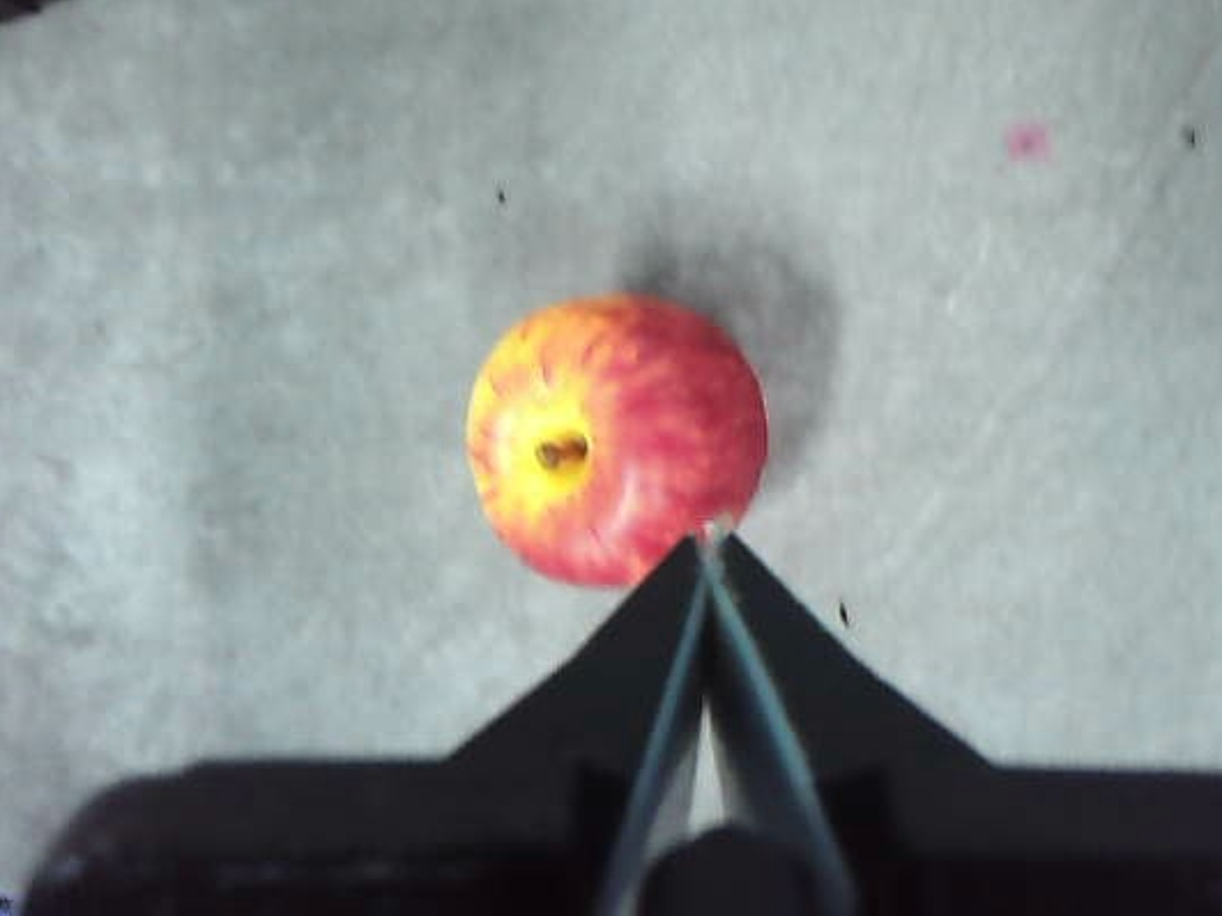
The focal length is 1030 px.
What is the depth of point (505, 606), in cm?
32.8
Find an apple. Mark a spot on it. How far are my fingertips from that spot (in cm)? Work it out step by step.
Where the fingertips would meet: pixel (712, 560), depth ~ 13.4 cm
Apple: pixel (615, 422), depth ~ 24.0 cm
Ahead = object depth - fingertip depth = 24.0 - 13.4 = 10.6 cm
Right of the fingertips ~ -2.3 cm
Down from the fingertips ~ -1.2 cm
Total distance = sqrt(ahead**2 + right**2 + down**2) = sqrt(10.6**2 + (-2.3)**2 + (-1.2)**2) = 10.9 cm
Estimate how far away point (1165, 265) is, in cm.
25.6
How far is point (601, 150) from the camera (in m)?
0.319
